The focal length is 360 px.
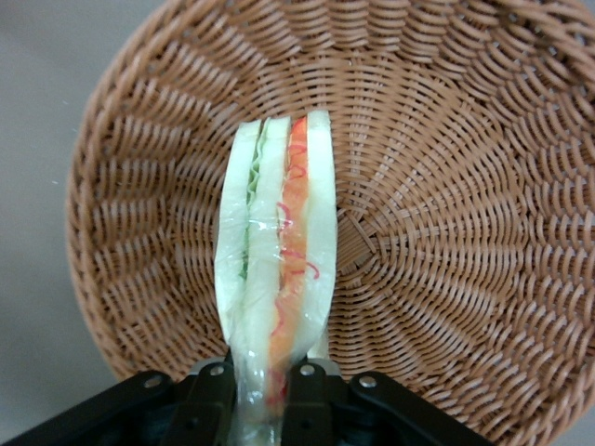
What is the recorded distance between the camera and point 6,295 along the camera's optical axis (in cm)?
26.3

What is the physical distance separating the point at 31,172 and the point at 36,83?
5.8 cm

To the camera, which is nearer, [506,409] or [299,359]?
[299,359]

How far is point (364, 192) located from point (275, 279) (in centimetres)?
9.9

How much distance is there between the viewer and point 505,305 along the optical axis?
221mm

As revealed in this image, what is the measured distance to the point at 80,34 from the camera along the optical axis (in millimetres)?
219

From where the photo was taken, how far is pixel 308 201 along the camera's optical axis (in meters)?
0.15

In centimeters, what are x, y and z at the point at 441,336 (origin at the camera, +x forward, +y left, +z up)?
(22.7, -8.9, -6.9)

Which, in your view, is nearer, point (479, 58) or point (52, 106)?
point (479, 58)

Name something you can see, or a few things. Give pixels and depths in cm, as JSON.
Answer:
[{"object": "sandwich", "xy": [276, 269], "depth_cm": 13.5}, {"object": "round reddish-brown wicker basket", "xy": [446, 195], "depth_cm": 20.5}]

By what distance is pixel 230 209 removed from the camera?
0.15 metres

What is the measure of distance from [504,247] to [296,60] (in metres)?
0.16

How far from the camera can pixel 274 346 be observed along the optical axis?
4.89 inches

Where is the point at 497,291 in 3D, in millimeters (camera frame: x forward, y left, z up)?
(216, -119, -38)

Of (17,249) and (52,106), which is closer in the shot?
(52,106)

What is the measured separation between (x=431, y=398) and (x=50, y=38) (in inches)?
12.84

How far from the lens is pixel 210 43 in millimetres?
176

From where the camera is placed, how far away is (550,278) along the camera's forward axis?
0.656 feet
